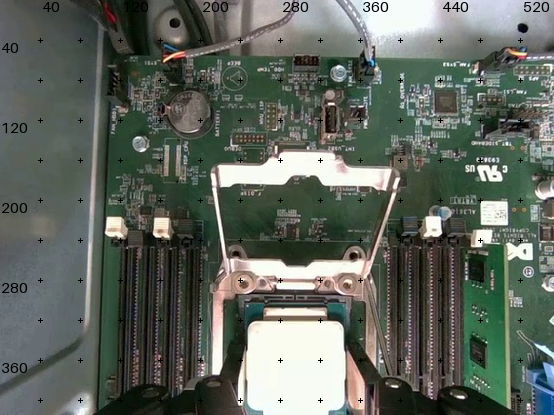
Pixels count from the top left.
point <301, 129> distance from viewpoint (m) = 0.164
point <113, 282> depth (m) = 0.159
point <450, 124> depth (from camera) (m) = 0.164
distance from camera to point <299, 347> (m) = 0.146
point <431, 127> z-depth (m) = 0.164
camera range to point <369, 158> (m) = 0.163
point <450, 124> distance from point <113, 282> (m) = 0.177
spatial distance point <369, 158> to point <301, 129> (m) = 0.036
